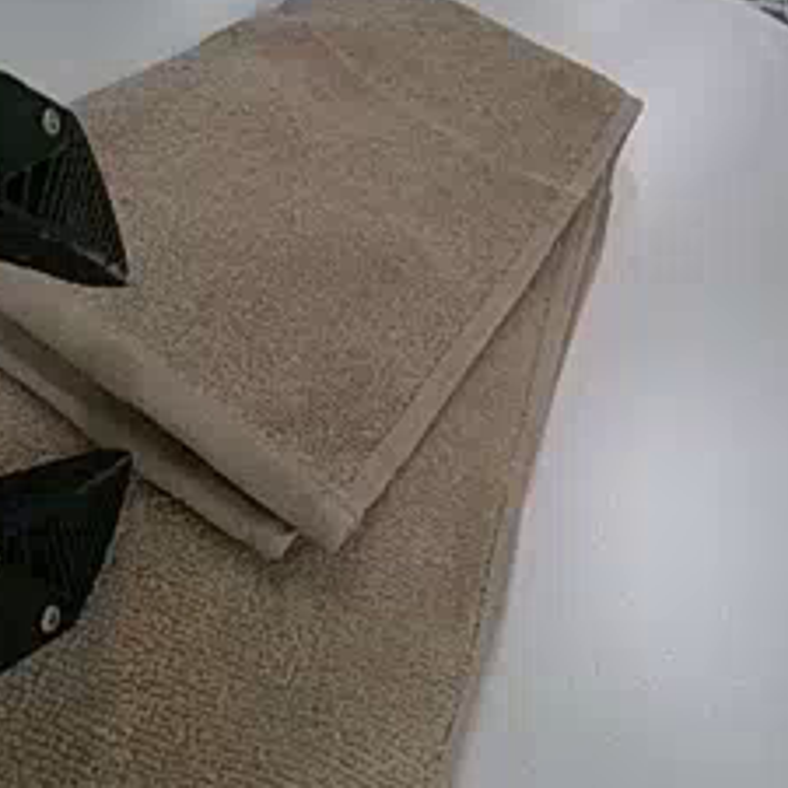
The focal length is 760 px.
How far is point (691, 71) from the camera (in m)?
0.525
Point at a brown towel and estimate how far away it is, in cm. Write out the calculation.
Location: (358, 159)
Opposite edges: (116, 85), (477, 352)
Apparent size = √((477 - 116)² + (352 - 85)²) = 449 px
Actual size ≈ 16.4 cm
Depth = focal length × actual size / apparent size = 760 × 16.4 / 449 = 27.8 cm
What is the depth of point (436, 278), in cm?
27.3
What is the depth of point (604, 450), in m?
0.282
